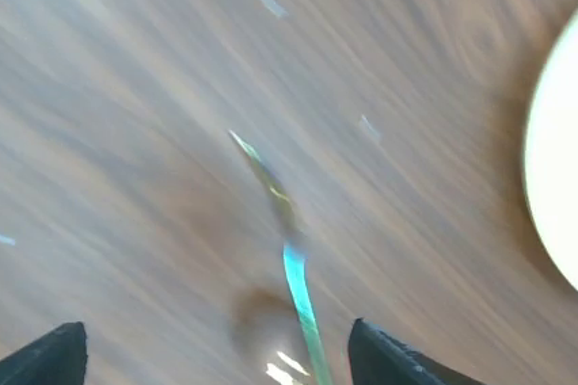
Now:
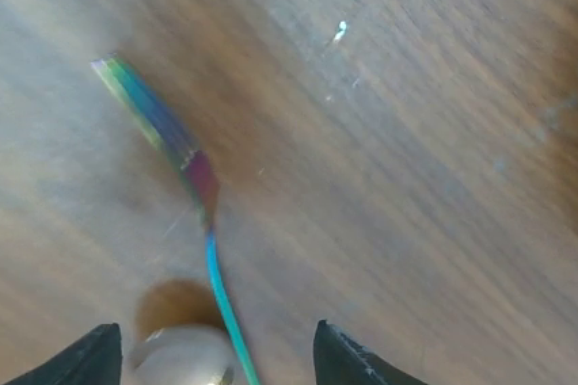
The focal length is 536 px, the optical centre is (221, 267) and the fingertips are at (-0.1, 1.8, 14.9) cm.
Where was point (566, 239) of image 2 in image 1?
[516, 258]
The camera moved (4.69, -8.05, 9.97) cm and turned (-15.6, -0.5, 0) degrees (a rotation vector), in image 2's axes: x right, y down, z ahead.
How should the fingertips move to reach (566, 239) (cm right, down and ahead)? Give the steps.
In image 1: (516, 258)
Lens distortion: small
Corrected for the turn = (516, 258) rotated by (15.6, 0.5, 0) degrees = (535, 107)
Disparity in y = 107 - 239 = -132 px
Pixels from centre = 107 - 267 = -160 px
Depth = (focal length * move down - pixels from centre * move ahead) / disparity = (536 * (-8.05) - (-160) * 9.97) / (-132) = (-4314.8 - (-1595.2)) / (-132) = -2719.6 / (-132) = 20.6 cm
Right of the camera ~ 13.5 cm
Down from the camera ~ -1.1 cm
From the fingertips = (right, down, depth) - fingertips = (13.5, -1.1, 20.6) - (-0.1, 1.8, 14.9) = (13.6, -2.9, 5.7) cm
Between the fingers? no
